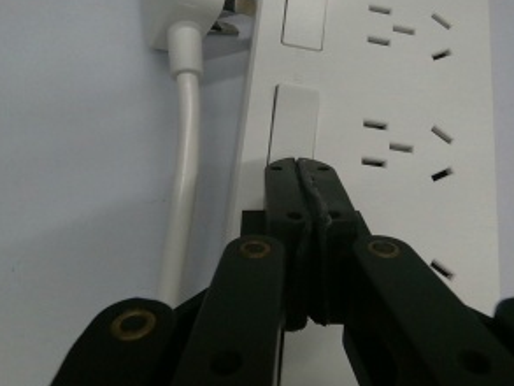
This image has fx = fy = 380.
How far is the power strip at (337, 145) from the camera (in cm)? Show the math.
Physical size ≈ 8.6 cm
Endpoints: (239, 145), (493, 145)
Size in the image = 493 - 239 = 254 px
Depth = focal length · physical size / size in the image = 380 · 8.6 / 254 = 12.9 cm
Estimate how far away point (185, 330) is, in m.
0.064
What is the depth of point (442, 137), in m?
0.129
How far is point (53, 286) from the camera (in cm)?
12.2
